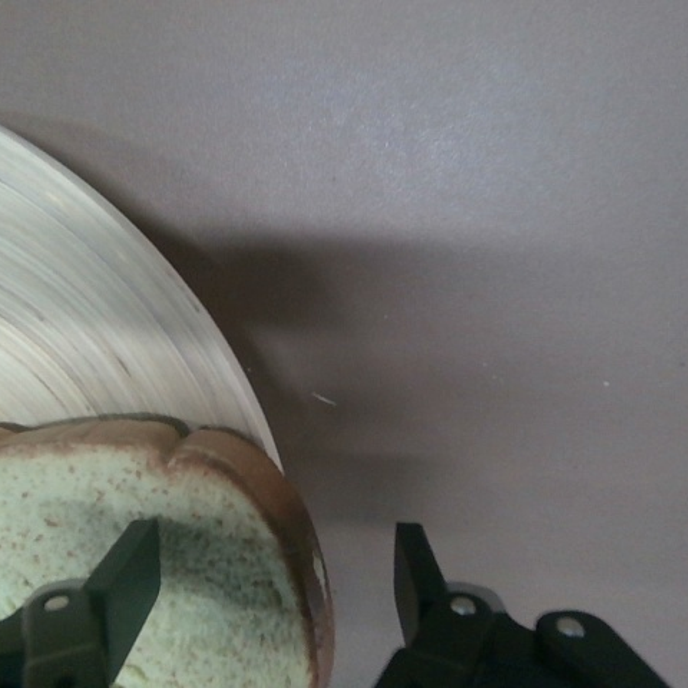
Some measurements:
Q1. Hand placement for shoving the bread at x=16, y=509 away from the gripper: right or left side of it, from the camera's view?
A1. right

Q2. Is the strip of image to the left of the plate at x=16, y=304 wider than the strip to its right?
A2. no

Q3. Which way does the bread at x=16, y=509 travel if it's shoved inward, toward the photo's middle, left or right?
A3. right

